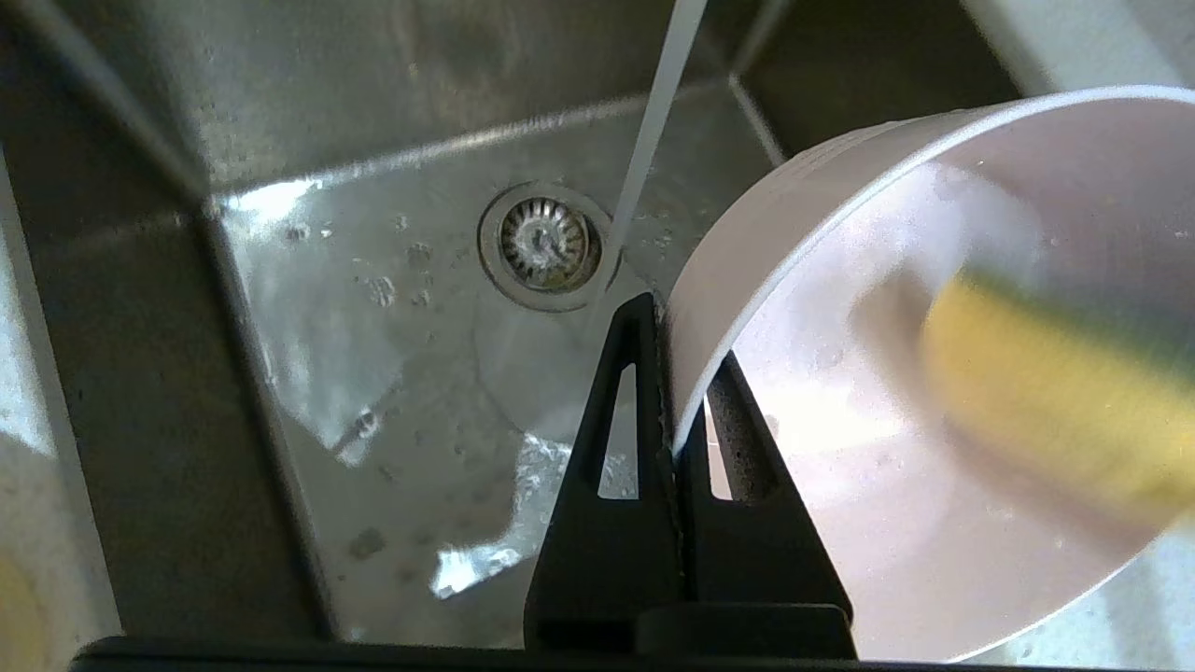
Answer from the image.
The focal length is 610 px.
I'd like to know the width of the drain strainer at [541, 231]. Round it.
about 10 centimetres
